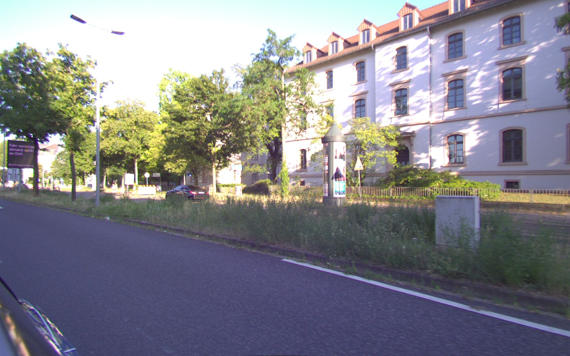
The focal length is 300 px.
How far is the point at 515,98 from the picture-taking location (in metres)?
20.2

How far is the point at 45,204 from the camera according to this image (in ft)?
60.1

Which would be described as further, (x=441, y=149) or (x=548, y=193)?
(x=441, y=149)

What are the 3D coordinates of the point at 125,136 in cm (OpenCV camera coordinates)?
(-2558, -656, 4888)

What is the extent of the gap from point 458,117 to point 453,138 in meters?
6.56

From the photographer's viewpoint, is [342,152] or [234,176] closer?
[342,152]

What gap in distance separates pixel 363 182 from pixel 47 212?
65.3 feet

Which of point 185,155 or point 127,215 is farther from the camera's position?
point 185,155

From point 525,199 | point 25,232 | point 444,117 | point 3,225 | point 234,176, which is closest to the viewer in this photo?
point 25,232

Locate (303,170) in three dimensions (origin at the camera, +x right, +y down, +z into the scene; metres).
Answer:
(2.48, -0.69, 32.33)

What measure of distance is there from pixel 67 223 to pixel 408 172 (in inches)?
800

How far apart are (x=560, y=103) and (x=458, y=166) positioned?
671 cm

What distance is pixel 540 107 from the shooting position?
1914 cm

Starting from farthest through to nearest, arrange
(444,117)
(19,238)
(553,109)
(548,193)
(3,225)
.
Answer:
(444,117) > (553,109) > (548,193) > (3,225) > (19,238)

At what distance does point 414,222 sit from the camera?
632 centimetres

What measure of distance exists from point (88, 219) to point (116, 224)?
238cm

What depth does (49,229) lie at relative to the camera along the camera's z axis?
9.25 metres

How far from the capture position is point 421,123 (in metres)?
23.6

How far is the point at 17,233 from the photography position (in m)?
8.71

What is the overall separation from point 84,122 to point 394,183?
20416 millimetres

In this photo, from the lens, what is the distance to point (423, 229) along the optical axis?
6356mm

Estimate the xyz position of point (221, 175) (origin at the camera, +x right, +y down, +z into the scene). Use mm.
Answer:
(-8914, -272, 45055)

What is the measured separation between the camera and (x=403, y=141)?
24.5 m
